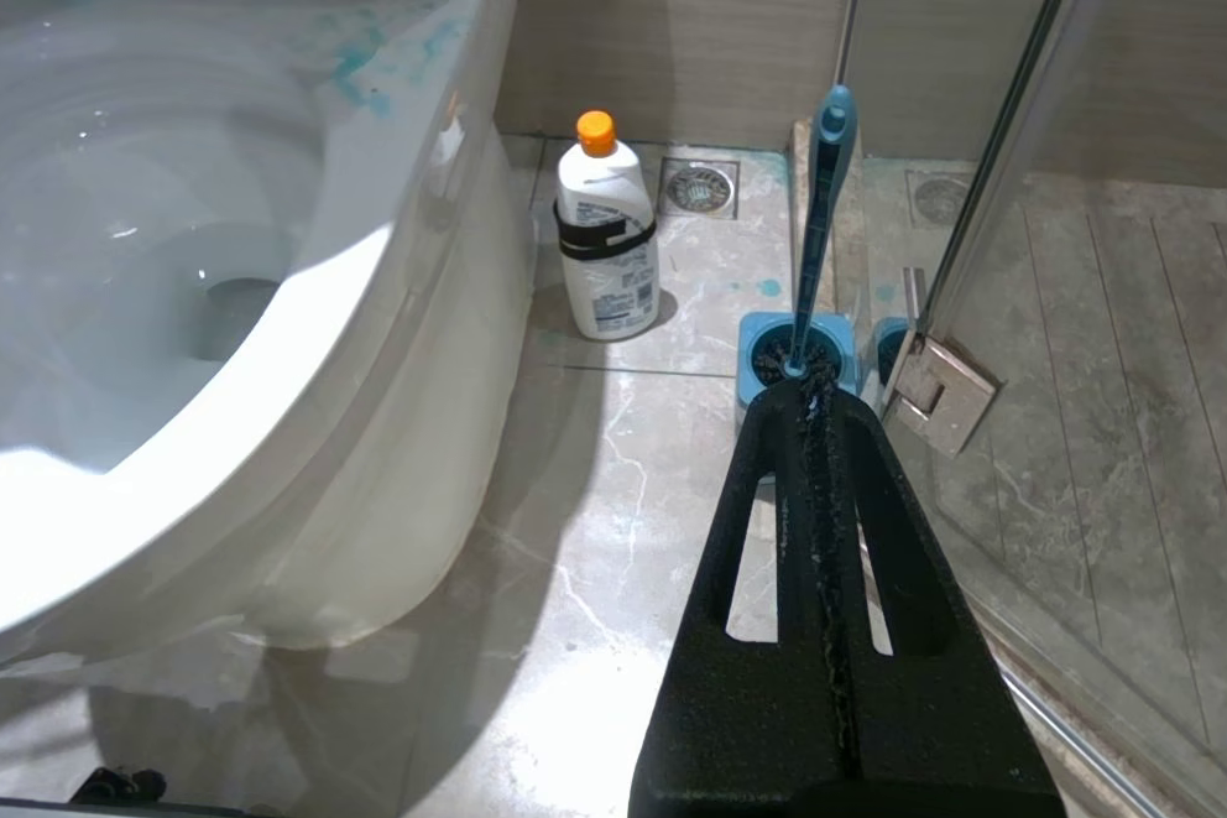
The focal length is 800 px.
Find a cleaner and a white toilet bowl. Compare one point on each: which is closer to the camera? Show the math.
Cleaner: at (605, 234), depth ≈ 71.2 cm
White toilet bowl: at (307, 321), depth ≈ 38.6 cm
Depths: 38.6 < 71.2
Answer: white toilet bowl
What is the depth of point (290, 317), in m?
0.385
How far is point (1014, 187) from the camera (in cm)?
36.7
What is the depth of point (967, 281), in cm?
42.6
